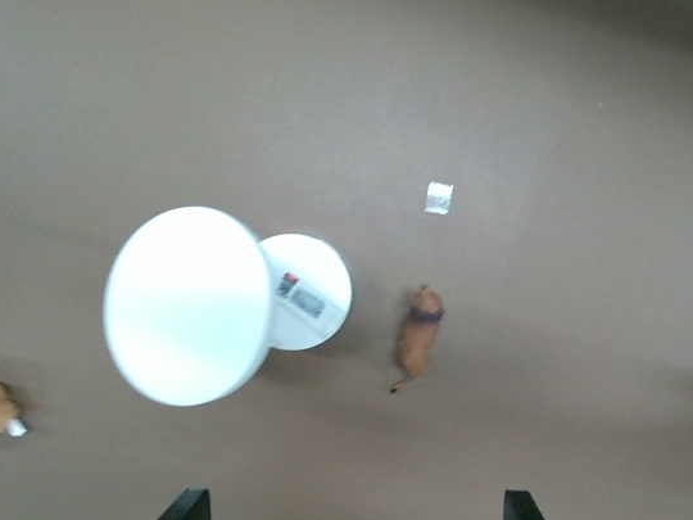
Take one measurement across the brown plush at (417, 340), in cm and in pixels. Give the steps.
True size ≈ 3.2 cm
Opposite edges: (402, 337), (433, 344)
Apparent size = √((433 − 402)² + (344 − 337)²) = 32 px
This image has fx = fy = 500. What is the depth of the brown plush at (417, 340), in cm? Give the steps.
Depth = focal length × true size / apparent size = 500 × 3.2 / 32 = 50.0 cm
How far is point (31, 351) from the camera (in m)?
0.528
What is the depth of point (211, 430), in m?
0.550
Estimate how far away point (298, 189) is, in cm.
51.3
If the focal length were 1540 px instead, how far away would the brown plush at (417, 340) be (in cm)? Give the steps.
Depth = focal length × true size / apparent size = 1540 × 3.2 / 32 = 154.0 cm
